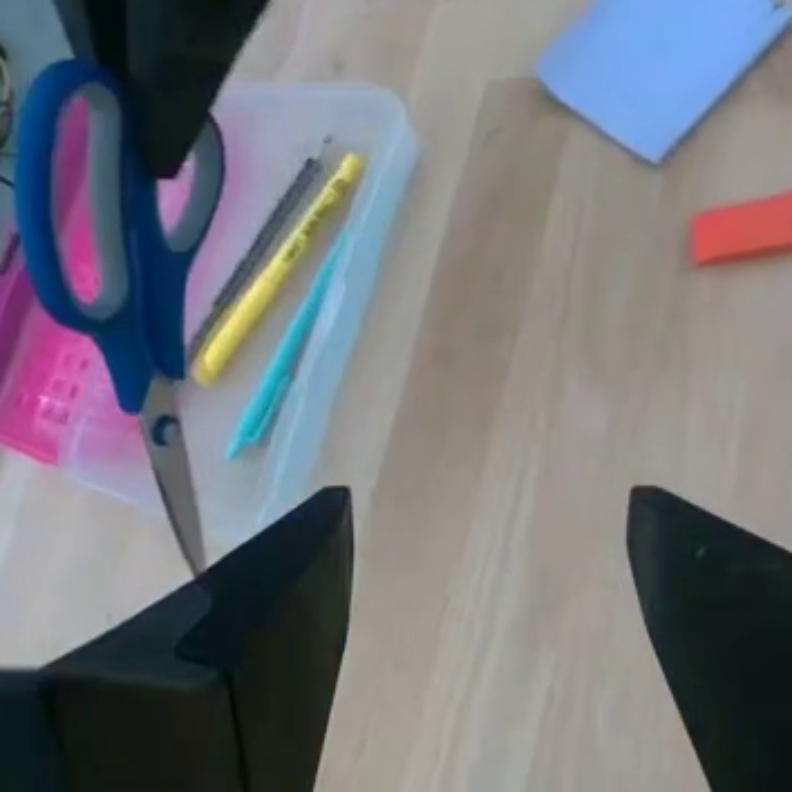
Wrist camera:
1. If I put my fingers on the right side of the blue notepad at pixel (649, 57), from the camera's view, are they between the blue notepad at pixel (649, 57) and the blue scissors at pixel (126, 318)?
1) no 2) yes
1)
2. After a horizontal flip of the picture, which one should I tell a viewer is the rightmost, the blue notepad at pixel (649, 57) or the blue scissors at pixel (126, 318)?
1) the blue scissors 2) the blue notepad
1)
